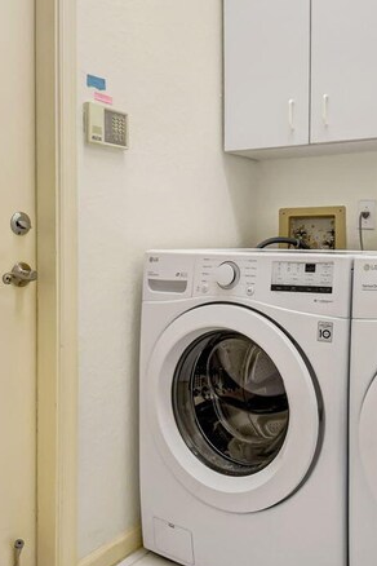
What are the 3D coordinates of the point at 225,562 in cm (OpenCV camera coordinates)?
(11, 81, 171)

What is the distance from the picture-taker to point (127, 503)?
1.93 meters

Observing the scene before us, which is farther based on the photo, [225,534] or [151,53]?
[151,53]

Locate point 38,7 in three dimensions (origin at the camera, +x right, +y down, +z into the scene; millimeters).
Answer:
(-388, -708, 1727)

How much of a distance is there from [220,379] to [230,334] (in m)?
0.17

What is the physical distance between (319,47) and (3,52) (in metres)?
1.01

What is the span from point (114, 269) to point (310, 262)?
2.00 feet

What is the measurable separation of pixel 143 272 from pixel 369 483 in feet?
3.01

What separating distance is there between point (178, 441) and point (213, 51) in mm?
1382

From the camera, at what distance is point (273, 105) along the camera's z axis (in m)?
2.22

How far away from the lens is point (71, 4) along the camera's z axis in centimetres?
172

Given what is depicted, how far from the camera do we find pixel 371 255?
151cm

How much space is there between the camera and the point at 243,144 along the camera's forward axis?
2295mm

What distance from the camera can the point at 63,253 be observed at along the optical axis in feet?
5.59

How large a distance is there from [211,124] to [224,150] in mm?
110

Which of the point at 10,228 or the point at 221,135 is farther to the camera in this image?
the point at 221,135

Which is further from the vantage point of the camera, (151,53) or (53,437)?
(151,53)

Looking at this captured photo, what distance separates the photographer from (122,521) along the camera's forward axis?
191 cm

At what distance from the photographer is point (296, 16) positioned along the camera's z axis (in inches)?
84.7

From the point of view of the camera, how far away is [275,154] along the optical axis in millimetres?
2446

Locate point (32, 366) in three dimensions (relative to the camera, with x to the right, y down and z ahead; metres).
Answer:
(-0.43, 0.24, 1.73)
